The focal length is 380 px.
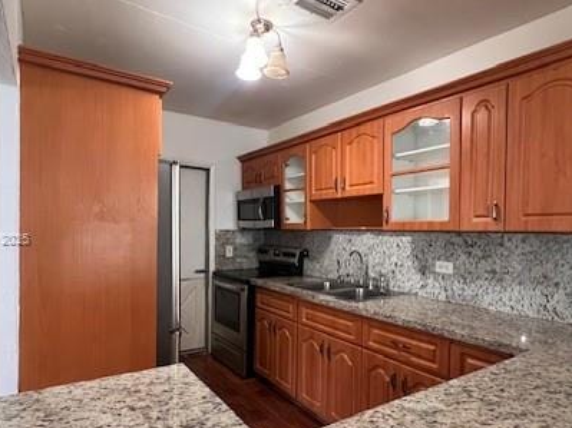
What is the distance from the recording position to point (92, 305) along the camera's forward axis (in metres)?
1.66

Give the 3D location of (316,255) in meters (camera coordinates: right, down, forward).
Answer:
(0.28, 0.40, 3.48)

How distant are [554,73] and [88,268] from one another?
2.17 m

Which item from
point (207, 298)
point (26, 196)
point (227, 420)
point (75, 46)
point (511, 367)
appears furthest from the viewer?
point (207, 298)

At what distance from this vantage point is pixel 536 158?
5.55 feet

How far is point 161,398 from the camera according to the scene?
903 millimetres

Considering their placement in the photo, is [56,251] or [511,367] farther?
[56,251]

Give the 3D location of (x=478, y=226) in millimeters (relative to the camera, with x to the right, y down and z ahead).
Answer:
(954, 72, 1888)

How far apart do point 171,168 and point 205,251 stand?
1.66 m

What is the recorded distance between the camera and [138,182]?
1.79 metres

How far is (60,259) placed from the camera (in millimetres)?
1593

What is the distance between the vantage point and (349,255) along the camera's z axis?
10.3 ft

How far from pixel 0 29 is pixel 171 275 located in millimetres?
1401

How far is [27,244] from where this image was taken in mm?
1523

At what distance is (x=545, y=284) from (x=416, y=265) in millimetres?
796

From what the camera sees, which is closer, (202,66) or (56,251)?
(56,251)

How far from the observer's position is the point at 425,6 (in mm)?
1905

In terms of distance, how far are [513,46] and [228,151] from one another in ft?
8.61

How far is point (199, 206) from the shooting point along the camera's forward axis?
12.5 feet

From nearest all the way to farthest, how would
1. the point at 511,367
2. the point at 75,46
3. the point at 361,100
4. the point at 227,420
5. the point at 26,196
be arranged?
the point at 227,420, the point at 511,367, the point at 26,196, the point at 75,46, the point at 361,100

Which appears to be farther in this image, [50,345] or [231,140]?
[231,140]

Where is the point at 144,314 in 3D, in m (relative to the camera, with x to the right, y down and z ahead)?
(-0.67, 0.48, 1.79)

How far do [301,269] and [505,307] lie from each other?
1.84 meters
